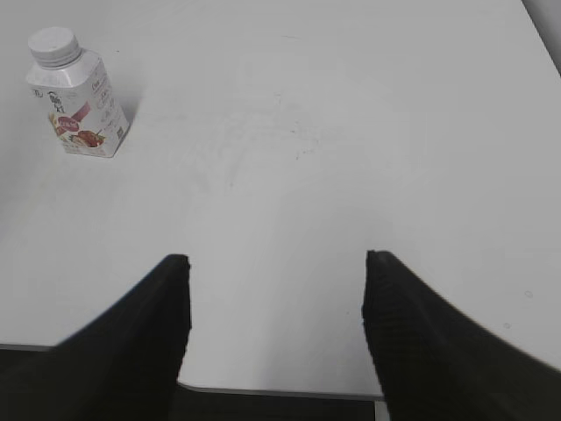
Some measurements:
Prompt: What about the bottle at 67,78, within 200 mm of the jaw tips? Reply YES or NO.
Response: NO.

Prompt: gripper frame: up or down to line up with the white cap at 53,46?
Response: Shift up.

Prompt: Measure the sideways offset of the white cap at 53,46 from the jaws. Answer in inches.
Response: That's 7.4 in to the left.

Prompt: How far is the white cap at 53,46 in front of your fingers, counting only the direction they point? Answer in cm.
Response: Around 29.8 cm forward.

